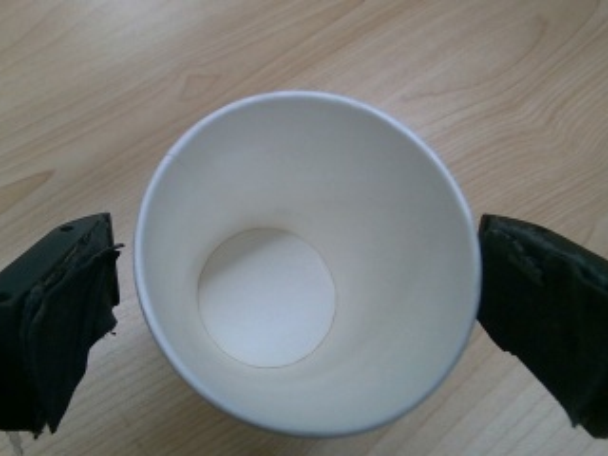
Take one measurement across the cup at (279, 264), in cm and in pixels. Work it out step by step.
True size: about 6.3 cm
Opposite edges: (135, 264), (479, 264)
Size in pixels = 479 - 135 = 344 px
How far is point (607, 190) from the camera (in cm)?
18.7
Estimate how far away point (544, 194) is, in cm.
18.4
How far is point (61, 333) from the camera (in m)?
0.073
